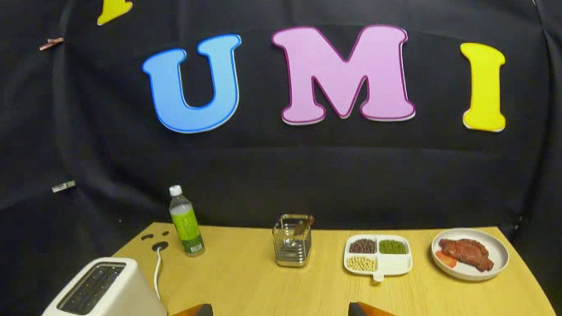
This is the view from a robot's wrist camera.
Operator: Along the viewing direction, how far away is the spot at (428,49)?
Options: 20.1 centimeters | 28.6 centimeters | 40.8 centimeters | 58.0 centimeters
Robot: 58.0 centimeters
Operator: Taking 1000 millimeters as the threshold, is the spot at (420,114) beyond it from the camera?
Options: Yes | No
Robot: No
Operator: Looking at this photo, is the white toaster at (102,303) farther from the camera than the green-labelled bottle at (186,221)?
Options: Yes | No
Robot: No
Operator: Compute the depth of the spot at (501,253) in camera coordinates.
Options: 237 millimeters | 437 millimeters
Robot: 437 millimeters
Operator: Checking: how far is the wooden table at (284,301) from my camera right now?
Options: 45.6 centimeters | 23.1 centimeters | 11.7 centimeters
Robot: 45.6 centimeters
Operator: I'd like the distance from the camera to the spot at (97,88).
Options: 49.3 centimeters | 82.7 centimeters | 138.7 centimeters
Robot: 82.7 centimeters
